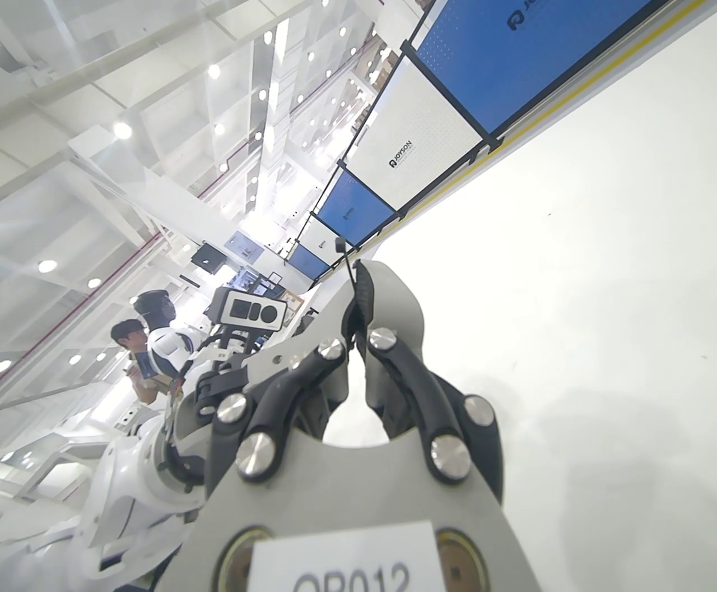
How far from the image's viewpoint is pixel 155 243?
240.44 inches

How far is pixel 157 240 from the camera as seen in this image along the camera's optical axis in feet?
20.113

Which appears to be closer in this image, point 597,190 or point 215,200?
point 597,190

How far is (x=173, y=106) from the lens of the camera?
5.299 m

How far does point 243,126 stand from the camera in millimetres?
6547

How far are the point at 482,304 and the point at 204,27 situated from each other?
7673mm

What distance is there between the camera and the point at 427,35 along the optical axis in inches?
71.55

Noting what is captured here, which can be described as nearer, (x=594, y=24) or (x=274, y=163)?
(x=594, y=24)

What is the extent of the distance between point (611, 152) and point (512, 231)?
111 mm

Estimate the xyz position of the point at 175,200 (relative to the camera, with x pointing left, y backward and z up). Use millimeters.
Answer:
(3655, -4840, 1584)

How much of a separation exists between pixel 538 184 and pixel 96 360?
8.545 m

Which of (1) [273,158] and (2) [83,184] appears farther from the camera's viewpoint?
(1) [273,158]

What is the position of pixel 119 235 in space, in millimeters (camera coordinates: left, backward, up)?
(5615, -5686, 1067)

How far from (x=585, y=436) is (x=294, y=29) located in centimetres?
859.7

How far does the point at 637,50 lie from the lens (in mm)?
1359

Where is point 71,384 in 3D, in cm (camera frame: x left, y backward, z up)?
(630.0, -529.3, -222.3)

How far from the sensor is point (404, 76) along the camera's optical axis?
206.6cm

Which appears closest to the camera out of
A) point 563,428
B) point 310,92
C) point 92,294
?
point 563,428

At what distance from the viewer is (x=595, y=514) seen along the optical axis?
119mm

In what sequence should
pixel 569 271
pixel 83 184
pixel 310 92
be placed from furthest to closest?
1. pixel 310 92
2. pixel 83 184
3. pixel 569 271

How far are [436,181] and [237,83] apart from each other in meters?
6.190

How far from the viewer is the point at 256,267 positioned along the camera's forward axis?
521.3cm

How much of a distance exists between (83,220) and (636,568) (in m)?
7.313
